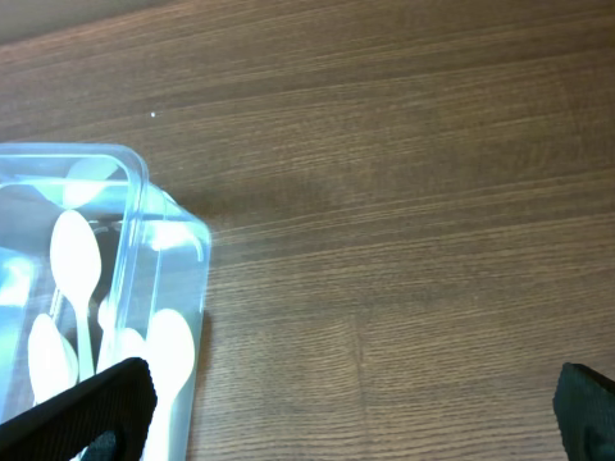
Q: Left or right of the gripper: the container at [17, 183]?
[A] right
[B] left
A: [B]
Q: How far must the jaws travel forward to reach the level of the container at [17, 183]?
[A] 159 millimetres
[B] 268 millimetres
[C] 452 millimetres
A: [A]
